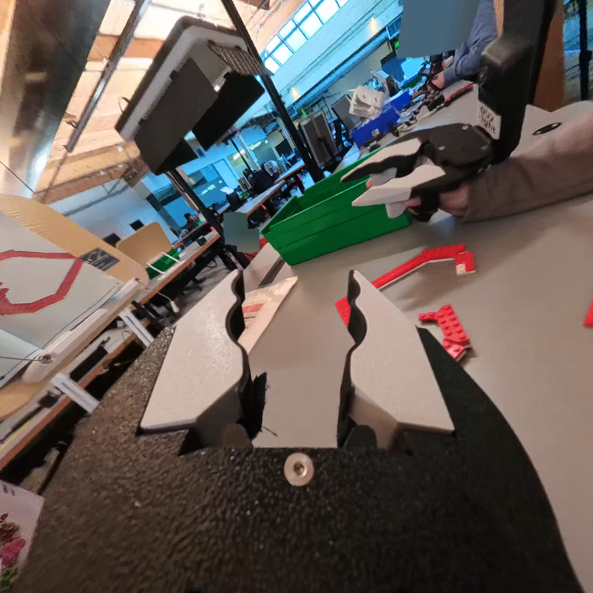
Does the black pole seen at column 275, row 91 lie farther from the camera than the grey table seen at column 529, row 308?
Yes
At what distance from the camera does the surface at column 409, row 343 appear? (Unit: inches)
About 3.3 in
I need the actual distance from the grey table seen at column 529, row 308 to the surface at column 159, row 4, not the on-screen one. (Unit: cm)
About 562.8 cm
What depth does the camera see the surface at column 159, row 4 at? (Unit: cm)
About 346.5 cm
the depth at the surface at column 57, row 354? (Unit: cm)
About 26.2 cm
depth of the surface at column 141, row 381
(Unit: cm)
About 7.1 cm
